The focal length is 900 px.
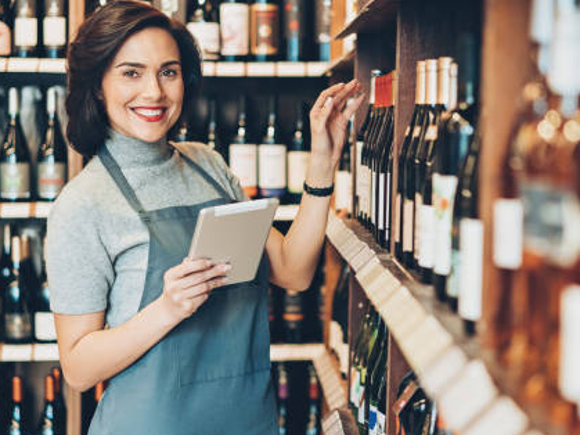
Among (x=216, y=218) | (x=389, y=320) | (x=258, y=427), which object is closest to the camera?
(x=389, y=320)

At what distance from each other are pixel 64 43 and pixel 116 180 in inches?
51.2

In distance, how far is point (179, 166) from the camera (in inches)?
79.8

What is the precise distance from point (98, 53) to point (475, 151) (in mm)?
962

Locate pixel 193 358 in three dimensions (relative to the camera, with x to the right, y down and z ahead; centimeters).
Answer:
(-20, 29, 188)

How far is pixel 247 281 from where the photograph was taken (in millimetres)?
1930

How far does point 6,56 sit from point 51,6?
9.0 inches

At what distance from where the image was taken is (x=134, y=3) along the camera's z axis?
6.38ft

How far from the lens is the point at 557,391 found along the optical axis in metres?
0.81

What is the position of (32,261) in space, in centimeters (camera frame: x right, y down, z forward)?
(-93, 16, 330)

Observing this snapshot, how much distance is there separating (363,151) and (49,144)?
144 cm

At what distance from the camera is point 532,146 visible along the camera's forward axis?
89 cm

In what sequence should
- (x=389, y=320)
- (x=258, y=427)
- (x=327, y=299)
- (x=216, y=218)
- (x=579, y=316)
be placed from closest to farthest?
1. (x=579, y=316)
2. (x=389, y=320)
3. (x=216, y=218)
4. (x=258, y=427)
5. (x=327, y=299)

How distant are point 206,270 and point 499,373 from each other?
0.93 meters

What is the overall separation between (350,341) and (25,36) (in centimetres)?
158

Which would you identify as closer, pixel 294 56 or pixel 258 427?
pixel 258 427

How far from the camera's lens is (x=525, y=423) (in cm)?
75

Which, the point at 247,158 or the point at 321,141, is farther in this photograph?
the point at 247,158

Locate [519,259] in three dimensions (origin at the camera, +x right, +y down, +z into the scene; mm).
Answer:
(225, 41, 877)

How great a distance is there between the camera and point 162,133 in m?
1.95

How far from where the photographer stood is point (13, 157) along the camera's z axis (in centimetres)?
326

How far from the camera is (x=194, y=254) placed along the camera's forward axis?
1.68 metres

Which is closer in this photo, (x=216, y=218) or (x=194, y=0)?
(x=216, y=218)
